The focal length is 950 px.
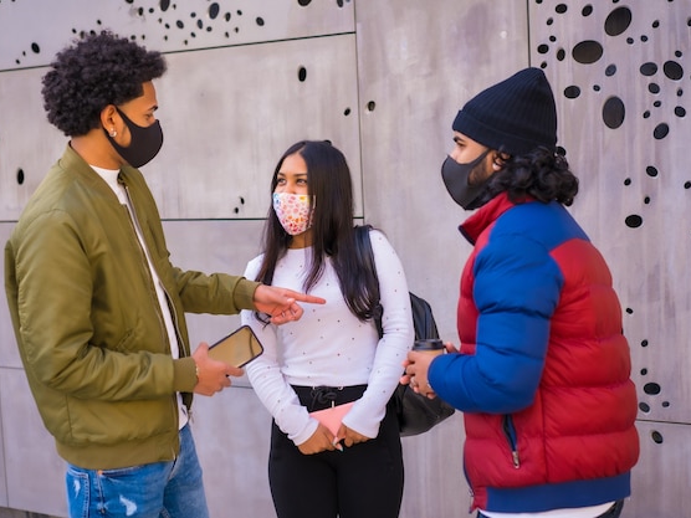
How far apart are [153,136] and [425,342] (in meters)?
1.02

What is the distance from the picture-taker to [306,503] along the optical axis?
310 centimetres

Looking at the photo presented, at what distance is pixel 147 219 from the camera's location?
113 inches

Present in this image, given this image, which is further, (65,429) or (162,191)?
(162,191)

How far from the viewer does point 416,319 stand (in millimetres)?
3264

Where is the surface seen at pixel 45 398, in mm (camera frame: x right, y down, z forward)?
(-838, 388, 2650)

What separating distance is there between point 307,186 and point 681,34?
170 cm

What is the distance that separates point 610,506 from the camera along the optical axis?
7.79 ft

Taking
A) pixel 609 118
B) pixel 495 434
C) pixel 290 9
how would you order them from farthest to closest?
pixel 290 9 > pixel 609 118 > pixel 495 434

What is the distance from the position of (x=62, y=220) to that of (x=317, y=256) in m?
0.94

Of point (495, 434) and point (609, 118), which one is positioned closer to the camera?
point (495, 434)

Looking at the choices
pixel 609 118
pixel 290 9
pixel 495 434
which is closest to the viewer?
pixel 495 434

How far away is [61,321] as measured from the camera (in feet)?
8.02

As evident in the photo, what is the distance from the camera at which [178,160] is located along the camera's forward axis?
16.5ft

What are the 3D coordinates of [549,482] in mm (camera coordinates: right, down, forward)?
(485, 531, 2264)

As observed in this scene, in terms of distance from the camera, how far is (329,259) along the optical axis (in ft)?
10.4

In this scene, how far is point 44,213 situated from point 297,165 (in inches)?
36.4

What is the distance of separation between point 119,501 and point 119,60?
1.24 m

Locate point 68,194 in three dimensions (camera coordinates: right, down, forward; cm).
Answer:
(-75, -18, 258)

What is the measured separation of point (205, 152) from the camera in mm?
4932

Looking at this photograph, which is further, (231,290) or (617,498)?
(231,290)

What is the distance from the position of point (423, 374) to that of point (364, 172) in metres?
2.09

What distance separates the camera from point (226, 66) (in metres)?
4.82
